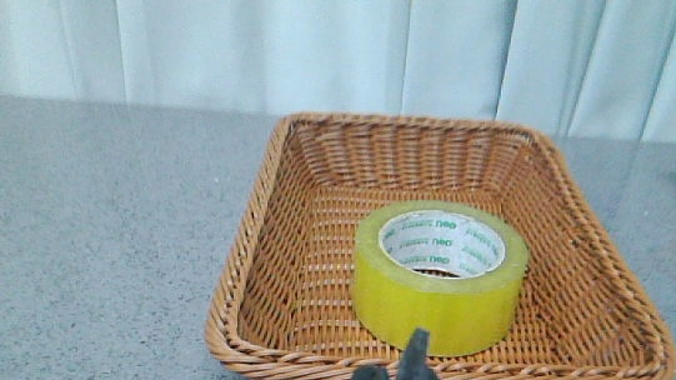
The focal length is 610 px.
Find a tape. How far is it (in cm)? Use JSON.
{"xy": [440, 265], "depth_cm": 44.2}
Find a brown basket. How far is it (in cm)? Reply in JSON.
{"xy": [587, 340], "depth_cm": 37.4}
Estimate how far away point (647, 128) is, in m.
0.77
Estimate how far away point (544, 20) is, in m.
0.67
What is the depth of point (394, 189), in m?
0.57
